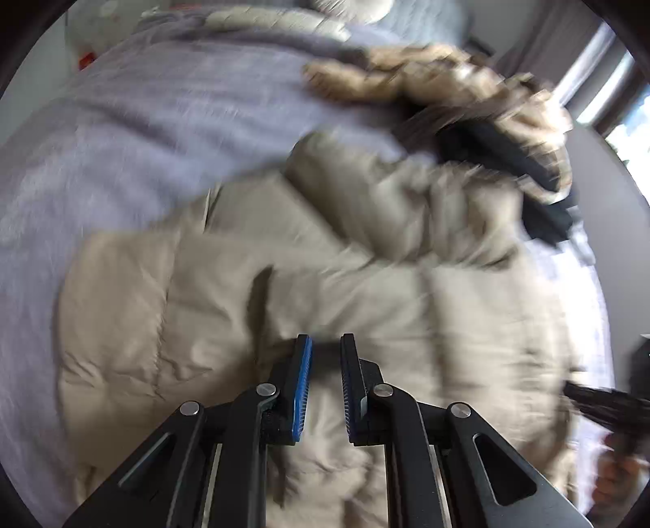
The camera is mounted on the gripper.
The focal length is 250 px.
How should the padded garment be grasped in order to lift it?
Gently pinch a fold of fabric.
please estimate depth for the spot at pixel (302, 390)
Answer in mm. Just the number.
79
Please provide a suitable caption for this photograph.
A robotic gripper is positioned over a beige puffer jacket on a bed.
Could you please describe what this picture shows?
The picture shows a black two-jaw gripper above a beige padded jacket lying on a lavender bedspread, with a bundle of tan and black fabric behind it and part of another dark device at the right edge.
